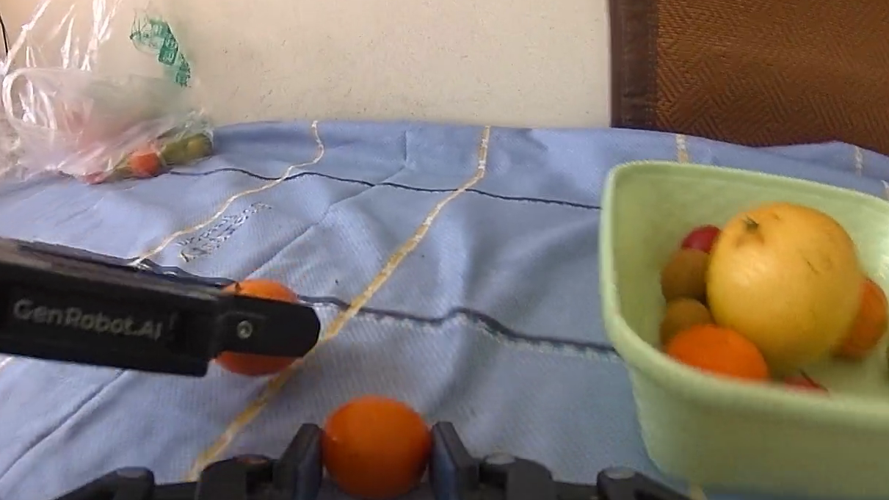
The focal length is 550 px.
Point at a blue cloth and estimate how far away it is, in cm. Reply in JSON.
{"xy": [485, 331], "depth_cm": 21.8}
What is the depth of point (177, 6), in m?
0.506
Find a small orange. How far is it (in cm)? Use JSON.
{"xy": [375, 444], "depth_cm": 12.6}
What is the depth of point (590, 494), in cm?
8.8
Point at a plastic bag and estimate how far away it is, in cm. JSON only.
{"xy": [93, 103], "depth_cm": 48.7}
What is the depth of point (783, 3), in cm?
25.4
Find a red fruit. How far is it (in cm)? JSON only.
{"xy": [693, 238], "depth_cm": 21.8}
